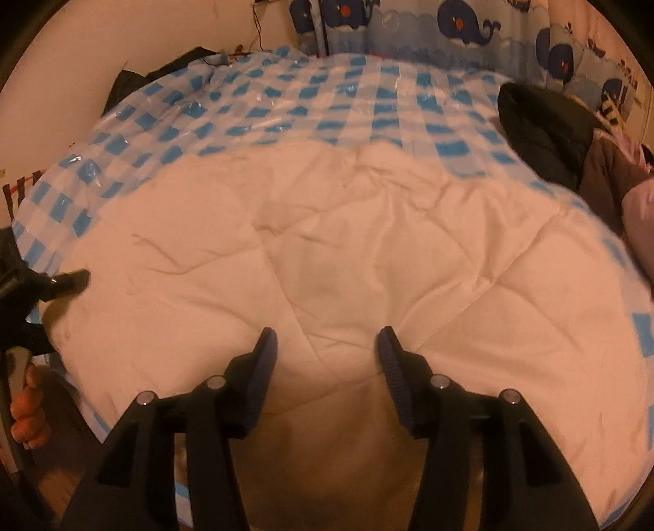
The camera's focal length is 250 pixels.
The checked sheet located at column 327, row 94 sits 21 in from the camera.
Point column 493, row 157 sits 12 in from the camera.
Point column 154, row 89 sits 18 in from the camera.
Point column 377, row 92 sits 21 in from the camera.
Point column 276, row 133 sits 17 in from the camera.
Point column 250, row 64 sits 24 in from the camera.
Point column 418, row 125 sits 16 in from the camera.
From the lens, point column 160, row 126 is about 19 in away.
